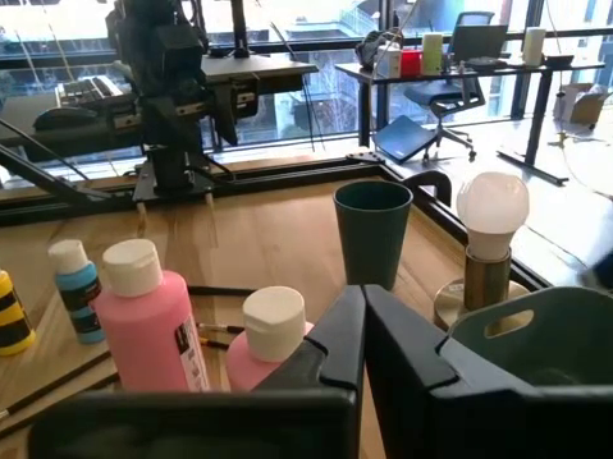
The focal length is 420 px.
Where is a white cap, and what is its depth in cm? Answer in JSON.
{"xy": [274, 304], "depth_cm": 17.8}
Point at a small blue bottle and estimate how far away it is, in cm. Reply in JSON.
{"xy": [78, 280], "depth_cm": 36.5}
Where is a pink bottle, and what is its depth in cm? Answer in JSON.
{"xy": [143, 306], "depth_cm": 22.2}
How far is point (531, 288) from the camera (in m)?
0.426
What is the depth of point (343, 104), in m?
3.719
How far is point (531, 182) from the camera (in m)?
2.907
